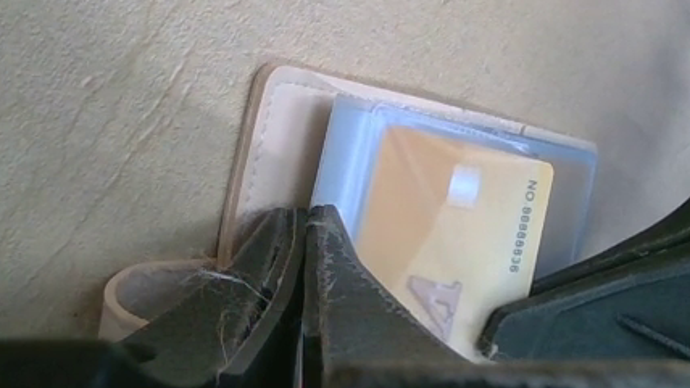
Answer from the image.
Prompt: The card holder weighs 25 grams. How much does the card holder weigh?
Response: 25 grams

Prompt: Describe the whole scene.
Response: A pale, stitched wallet or card holder lies open on a light beige, textured surface, with a yellowish card in a clear sleeve. Dark gripper fingers reach in from the bottom and right of the view.

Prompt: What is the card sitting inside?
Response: The card is inside a clear plastic sleeve.

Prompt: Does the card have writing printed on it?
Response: Yes, there is writing printed on the card.

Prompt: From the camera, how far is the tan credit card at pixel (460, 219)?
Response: Around 0.178 m

